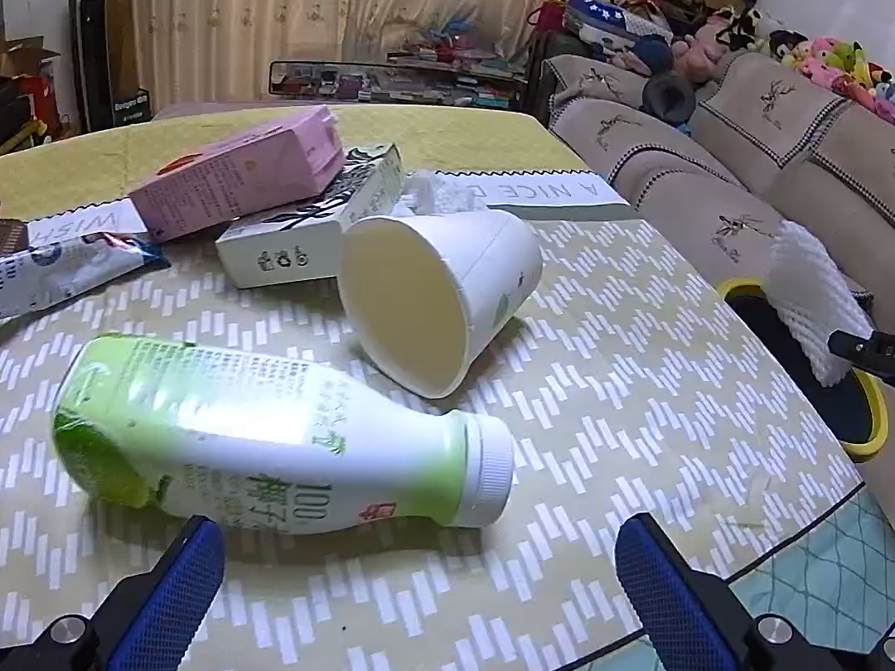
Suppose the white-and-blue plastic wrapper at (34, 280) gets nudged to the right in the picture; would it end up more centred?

yes

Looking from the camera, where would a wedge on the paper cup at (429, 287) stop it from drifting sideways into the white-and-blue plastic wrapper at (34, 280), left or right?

left

